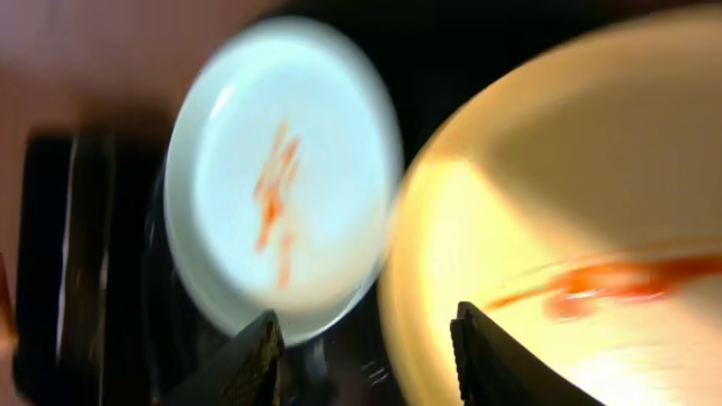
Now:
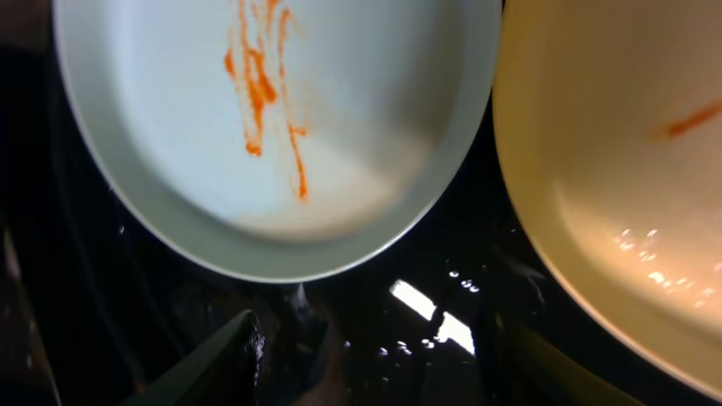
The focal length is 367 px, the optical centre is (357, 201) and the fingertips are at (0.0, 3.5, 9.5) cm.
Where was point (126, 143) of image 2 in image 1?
[190, 220]
